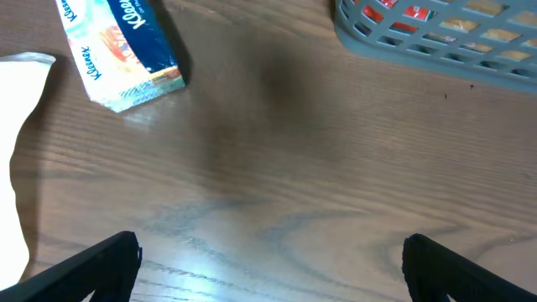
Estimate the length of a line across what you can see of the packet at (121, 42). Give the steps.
True size ≈ 7.2 cm
Opposite edges: (74, 61), (159, 29)
Apparent size = √((159 - 74)² + (61 - 29)²) = 91 px
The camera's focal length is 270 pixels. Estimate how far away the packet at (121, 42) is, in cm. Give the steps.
Distance = focal length · true size / apparent size = 270 · 7.2 / 91 = 21.4 cm
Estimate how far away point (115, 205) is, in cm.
25.3
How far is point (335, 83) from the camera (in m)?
0.301
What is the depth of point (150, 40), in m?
0.227
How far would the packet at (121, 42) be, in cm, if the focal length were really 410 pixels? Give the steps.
Distance = focal length · true size / apparent size = 410 · 7.2 / 91 = 32.4 cm
